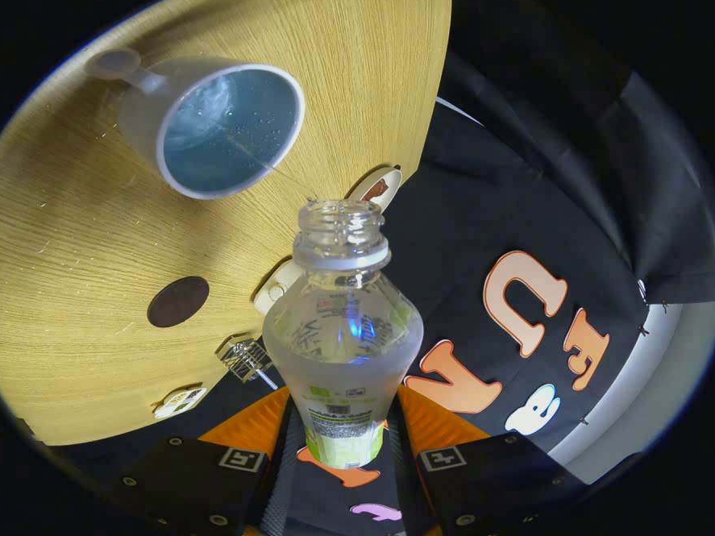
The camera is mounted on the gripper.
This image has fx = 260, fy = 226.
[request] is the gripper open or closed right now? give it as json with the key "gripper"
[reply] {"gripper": "closed around an object"}
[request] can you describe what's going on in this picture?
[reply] a gripper with orange and black fingers is holding a clear plastic bottle with its cap off, next to a white cup with a handle on a wood-grain table. a few other small items sit on the table, including a dark round disc and a small metal wire object. beyond the table edge there's dark fabric with colorful letter shapes on it.
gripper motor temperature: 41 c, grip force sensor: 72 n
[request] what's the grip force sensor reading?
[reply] the grip force sensor reads 72 n.
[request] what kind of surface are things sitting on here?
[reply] they're on a light, yellowish tabletop with a wood grain pattern.
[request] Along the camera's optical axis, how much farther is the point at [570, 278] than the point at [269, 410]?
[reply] 625 millimeters
